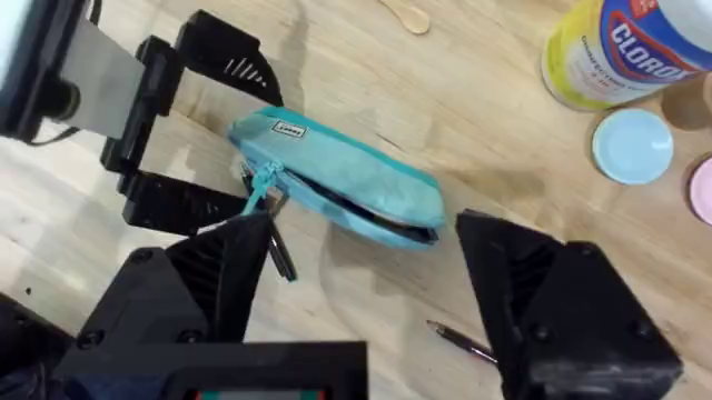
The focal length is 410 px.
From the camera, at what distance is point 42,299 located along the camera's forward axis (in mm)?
472

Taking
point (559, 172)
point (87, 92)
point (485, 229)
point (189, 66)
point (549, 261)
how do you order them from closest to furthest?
point (549, 261), point (485, 229), point (87, 92), point (189, 66), point (559, 172)

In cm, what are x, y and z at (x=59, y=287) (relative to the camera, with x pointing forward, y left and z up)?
(47.1, 34.9, -10.9)

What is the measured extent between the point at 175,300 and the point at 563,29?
1.338 ft

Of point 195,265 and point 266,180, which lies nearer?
point 195,265

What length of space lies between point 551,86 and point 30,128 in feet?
1.434

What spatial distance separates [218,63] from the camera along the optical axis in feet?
1.084

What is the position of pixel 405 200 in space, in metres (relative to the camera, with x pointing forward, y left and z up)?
(0.373, -0.041, -0.006)

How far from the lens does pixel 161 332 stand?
10.9 centimetres

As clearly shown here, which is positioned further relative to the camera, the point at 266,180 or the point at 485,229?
the point at 266,180

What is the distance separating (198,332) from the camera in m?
0.111

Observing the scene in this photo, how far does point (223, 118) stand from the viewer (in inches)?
18.16

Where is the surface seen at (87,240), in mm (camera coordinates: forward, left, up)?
(470, 316, -54)

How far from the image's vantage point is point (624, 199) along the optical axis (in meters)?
0.439

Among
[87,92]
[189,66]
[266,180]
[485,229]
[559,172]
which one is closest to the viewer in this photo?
[485,229]

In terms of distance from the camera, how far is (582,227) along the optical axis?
1.449 ft

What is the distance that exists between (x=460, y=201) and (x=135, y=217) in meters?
0.313

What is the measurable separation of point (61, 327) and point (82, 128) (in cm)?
36.0

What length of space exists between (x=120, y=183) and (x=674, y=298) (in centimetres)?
55.1

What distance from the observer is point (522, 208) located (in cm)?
44.5

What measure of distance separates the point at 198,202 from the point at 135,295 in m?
0.235

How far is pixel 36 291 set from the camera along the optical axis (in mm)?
473

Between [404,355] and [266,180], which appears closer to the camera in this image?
[266,180]
